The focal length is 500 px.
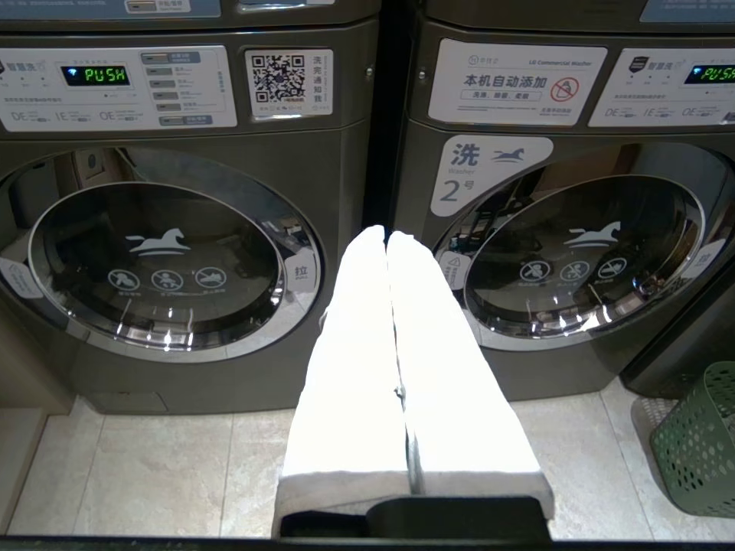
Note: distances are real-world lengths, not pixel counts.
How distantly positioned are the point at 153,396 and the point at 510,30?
3.586 ft

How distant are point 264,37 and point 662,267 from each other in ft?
2.763

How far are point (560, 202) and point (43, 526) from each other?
4.247 feet

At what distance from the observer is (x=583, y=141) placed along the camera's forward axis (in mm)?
706

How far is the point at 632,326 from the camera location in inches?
44.75

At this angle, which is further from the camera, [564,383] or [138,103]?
[564,383]

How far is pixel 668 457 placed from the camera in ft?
4.145

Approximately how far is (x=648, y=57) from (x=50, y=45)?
0.685 m

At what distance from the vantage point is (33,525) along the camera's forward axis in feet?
3.622

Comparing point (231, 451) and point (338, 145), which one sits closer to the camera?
point (338, 145)

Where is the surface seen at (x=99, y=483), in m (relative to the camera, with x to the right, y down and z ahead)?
(-0.660, 0.512, 1.180)

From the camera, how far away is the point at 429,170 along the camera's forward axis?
73.9 centimetres

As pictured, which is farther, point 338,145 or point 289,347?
point 289,347

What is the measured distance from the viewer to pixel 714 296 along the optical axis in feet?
3.634

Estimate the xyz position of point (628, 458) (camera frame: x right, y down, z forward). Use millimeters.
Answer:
(673, 475, 1320)

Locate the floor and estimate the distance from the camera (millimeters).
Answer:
[155, 474], 1205 millimeters

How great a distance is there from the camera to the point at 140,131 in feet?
2.031

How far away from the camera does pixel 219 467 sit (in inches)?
48.32
